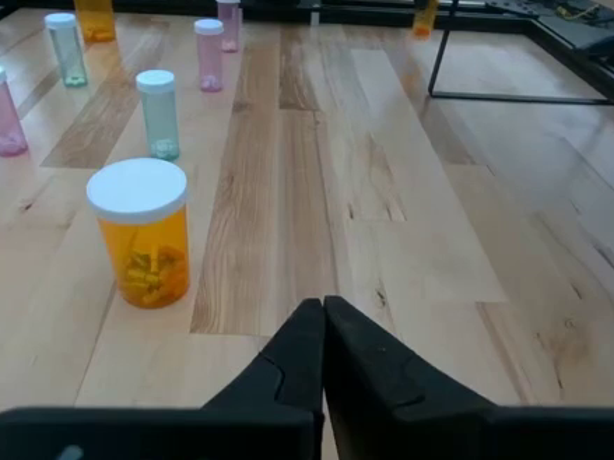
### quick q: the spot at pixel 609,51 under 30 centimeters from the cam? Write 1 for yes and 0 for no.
0

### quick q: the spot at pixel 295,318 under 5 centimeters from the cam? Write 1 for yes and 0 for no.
0

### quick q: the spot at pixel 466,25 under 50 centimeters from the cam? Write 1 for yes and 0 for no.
0

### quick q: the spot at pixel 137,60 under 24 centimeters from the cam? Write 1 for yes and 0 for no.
0

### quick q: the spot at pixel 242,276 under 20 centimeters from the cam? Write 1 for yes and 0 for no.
0

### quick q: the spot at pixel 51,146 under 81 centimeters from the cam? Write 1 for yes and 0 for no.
1

